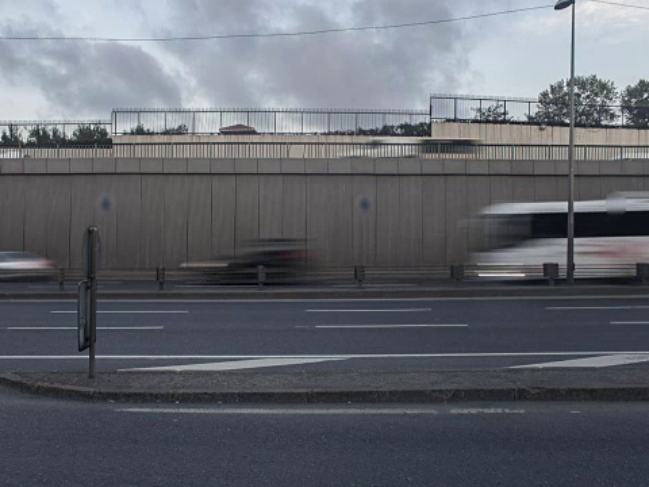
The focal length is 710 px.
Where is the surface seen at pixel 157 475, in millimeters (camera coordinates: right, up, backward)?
(-1210, -1680, -5108)

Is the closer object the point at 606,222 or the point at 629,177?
the point at 606,222

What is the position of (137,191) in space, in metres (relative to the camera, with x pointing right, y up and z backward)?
(-8.01, 2.23, -30.13)

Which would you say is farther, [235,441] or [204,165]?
[204,165]

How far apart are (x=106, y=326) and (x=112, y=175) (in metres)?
17.0

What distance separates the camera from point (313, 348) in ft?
37.3

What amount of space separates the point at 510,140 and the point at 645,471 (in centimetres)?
3755

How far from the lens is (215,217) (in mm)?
30430

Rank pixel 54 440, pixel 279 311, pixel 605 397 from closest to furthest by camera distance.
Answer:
pixel 54 440, pixel 605 397, pixel 279 311

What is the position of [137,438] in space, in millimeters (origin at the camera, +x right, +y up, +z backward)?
(-1588, -1657, -5972)

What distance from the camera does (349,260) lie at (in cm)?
3058

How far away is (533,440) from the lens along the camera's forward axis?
237 inches

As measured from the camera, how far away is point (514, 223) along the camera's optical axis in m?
24.6

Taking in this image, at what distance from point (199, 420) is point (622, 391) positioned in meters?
4.27

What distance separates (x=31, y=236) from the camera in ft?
99.0

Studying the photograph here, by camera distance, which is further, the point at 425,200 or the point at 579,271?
the point at 425,200

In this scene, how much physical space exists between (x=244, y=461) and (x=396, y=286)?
62.2ft

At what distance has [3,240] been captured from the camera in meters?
30.2

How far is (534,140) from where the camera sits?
41.7 m

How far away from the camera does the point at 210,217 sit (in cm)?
3041

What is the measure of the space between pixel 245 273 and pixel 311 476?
19087 mm

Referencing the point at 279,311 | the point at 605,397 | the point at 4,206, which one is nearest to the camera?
the point at 605,397

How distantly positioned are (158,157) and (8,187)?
655 centimetres
